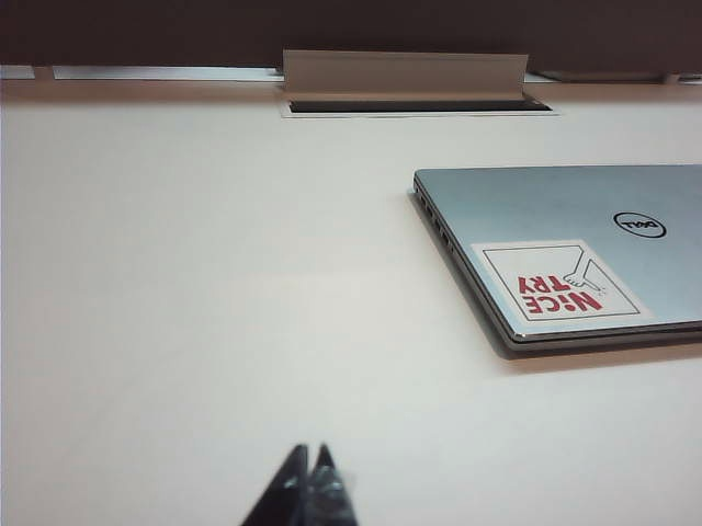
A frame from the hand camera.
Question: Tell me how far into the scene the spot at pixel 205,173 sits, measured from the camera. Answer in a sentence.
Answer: Seen from the camera, the spot at pixel 205,173 lies at a depth of 491 millimetres.

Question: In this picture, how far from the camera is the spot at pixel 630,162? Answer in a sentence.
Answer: Along the camera's viewing axis, the spot at pixel 630,162 is 580 millimetres out.

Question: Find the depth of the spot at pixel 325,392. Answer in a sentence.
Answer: The range from the camera to the spot at pixel 325,392 is 275 millimetres.

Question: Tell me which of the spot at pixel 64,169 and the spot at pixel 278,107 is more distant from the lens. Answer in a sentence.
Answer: Ranking the spot at pixel 64,169 and the spot at pixel 278,107 by depth, the farther comes out as the spot at pixel 278,107.

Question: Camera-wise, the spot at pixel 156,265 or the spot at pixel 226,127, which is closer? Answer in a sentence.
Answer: Comparing the spot at pixel 156,265 with the spot at pixel 226,127, the nearer to the camera is the spot at pixel 156,265.

